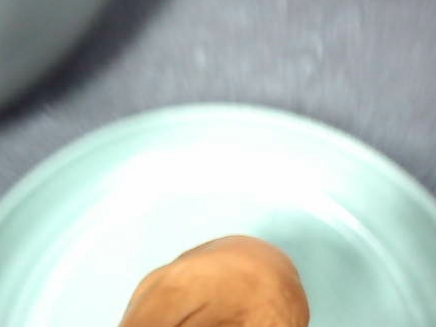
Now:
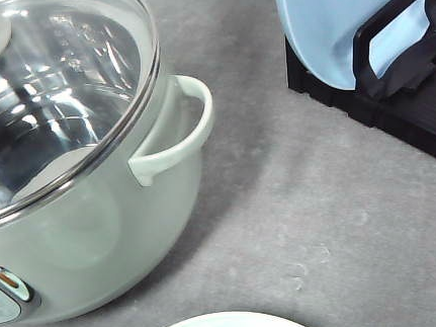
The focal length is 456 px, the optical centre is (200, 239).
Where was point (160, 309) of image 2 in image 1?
[86, 117]
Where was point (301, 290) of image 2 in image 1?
[313, 75]
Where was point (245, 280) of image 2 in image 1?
[220, 66]
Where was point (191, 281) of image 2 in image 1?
[134, 72]
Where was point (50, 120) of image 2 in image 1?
out of view
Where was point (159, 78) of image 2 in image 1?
out of view
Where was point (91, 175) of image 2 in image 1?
out of view
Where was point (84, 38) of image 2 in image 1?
out of view
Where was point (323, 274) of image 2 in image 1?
[348, 49]
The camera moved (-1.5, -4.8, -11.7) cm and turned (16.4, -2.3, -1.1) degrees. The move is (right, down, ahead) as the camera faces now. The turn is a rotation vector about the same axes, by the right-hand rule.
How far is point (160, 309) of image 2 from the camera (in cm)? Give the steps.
Match in image 1: (86, 117)
Lens distortion: small
Without the rotation = (86, 117) rotated by (-16.4, 2.3, 1.1) degrees = (110, 249)
Shift in y = 249 − 309 = -60 px
Pixels from centre = 249 − 239 = 10 px
Depth = (focal length × move down − pixels from centre × move ahead) / shift = (456 × (-4.8) − 10 × (-11.7)) / (-60) = (-2188.8 − (-117)) / (-60) = -2071.8 / (-60) = 34.5 cm
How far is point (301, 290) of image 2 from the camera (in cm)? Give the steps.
Match in image 1: (313, 75)
Lens distortion: small
Without the rotation = (313, 75) rotated by (-16.4, 2.3, 1.1) degrees = (327, 213)
Shift in y = 213 − 290 = -77 px
Pixels from centre = 213 − 239 = -26 px
Depth = (focal length × move down − pixels from centre × move ahead) / shift = (456 × (-4.8) − (-26) × (-11.7)) / (-77) = (-2188.8 − 304.2) / (-77) = -2493 / (-77) = 32.4 cm
